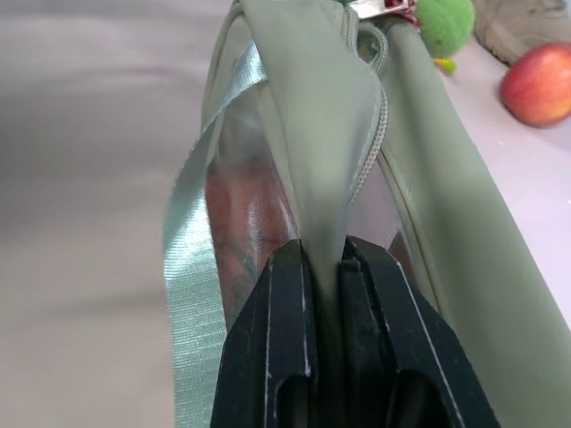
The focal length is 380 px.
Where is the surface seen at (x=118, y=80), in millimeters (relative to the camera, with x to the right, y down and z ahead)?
(-138, -110, 310)

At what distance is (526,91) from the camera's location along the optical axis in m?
0.404

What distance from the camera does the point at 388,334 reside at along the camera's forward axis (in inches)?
2.40

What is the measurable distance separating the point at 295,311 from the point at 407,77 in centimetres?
11.4

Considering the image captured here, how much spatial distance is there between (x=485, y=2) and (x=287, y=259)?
572 mm

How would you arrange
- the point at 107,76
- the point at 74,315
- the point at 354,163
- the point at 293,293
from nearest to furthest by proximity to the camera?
the point at 293,293 < the point at 354,163 < the point at 74,315 < the point at 107,76

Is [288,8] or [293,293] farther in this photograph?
[288,8]

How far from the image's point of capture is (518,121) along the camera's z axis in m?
0.432

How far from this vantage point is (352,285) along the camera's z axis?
7.1 centimetres

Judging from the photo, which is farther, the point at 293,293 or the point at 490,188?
the point at 490,188

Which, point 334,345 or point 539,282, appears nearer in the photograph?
point 334,345

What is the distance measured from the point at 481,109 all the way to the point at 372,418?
443 millimetres

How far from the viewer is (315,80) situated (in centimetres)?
10.6

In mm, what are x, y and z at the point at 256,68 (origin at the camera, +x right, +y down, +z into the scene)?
(-10, -48, 125)

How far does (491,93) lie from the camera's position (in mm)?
450

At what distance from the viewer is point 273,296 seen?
68mm

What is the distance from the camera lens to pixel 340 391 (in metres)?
0.067

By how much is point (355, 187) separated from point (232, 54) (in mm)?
91

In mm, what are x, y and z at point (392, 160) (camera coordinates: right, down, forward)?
(37, -19, 132)

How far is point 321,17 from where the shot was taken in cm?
12.6

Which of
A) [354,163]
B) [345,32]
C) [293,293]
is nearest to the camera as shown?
[293,293]

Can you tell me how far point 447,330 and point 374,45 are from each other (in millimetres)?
122

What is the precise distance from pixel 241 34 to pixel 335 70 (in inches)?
2.18
